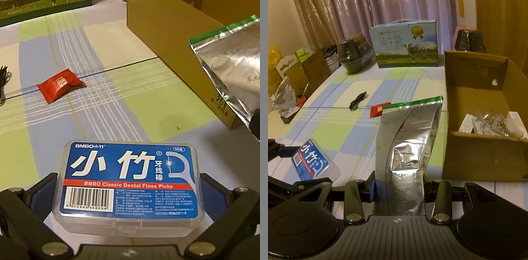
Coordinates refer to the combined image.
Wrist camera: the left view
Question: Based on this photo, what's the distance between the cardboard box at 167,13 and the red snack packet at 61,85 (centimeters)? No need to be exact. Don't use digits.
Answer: Nineteen centimetres

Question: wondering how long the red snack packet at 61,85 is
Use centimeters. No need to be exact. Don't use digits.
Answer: Six centimetres

